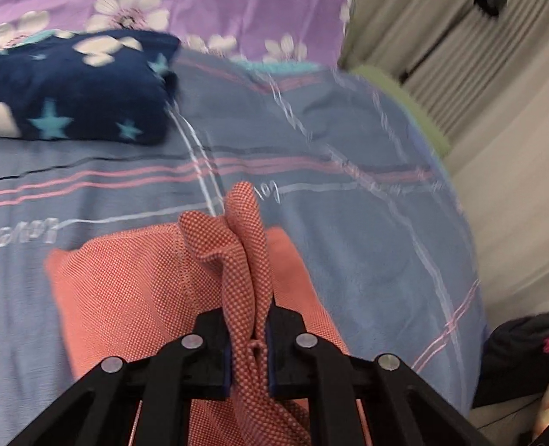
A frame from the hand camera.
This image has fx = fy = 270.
The real-world distance between pixel [90, 386] and pixel [359, 259] is approximately 30.6 cm.
The depth of pixel [55, 210] is 17.6 cm.
The depth gap between pixel [90, 386] and the farther pixel [259, 357] is 3.5 cm.
Pixel [308, 374] lies at roughly 6.9 cm from the camera.
The depth at pixel [394, 118] is 72.4 cm.
As far as I can tell, pixel [142, 26] is 53.6 cm from the camera.
The depth at pixel [359, 259] is 31.4 cm.
Pixel [55, 210] and pixel [308, 374] sit about 23.4 cm from each other.
